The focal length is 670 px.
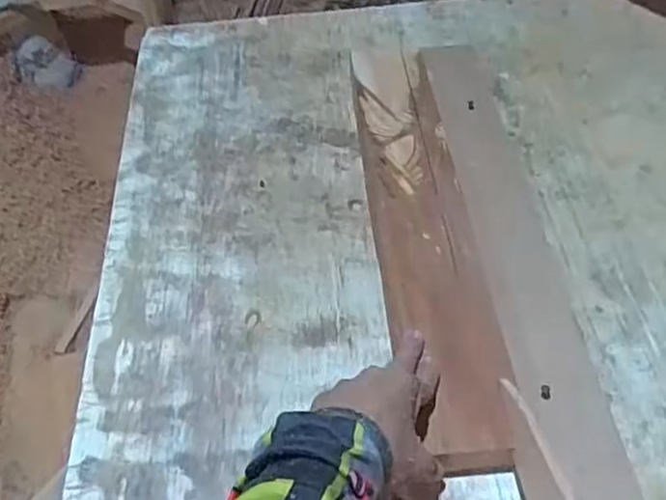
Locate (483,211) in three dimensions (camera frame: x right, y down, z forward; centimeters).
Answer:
(15.9, -4.0, 70.9)

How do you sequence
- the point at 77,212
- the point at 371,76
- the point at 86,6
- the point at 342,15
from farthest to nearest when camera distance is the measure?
the point at 86,6 → the point at 77,212 → the point at 342,15 → the point at 371,76

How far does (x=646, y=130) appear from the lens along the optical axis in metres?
0.830

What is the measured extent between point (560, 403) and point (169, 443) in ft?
1.125

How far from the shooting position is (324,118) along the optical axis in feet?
2.841

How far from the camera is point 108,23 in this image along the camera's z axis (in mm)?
2169

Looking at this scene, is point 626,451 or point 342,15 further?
point 342,15

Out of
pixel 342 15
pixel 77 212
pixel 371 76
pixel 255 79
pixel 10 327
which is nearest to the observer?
pixel 371 76

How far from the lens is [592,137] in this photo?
2.713 feet

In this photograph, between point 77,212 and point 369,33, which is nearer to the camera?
point 369,33

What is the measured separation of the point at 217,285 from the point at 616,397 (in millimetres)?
400

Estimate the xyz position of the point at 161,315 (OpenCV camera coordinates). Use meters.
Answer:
(-0.174, 0.066, 0.681)

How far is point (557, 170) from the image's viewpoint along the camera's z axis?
0.786m

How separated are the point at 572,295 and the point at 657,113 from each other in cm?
33.3

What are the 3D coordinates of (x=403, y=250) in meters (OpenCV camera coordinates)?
(0.071, 0.000, 0.666)

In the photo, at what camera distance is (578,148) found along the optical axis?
81.2 cm

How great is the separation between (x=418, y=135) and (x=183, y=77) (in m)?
0.360

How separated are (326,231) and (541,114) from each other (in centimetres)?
32.9

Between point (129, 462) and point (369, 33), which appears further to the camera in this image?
point (369, 33)

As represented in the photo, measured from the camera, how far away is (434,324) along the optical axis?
606 mm

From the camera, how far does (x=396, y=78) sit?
831 millimetres

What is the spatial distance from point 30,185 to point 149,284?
121.7cm

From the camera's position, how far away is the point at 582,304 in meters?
0.663
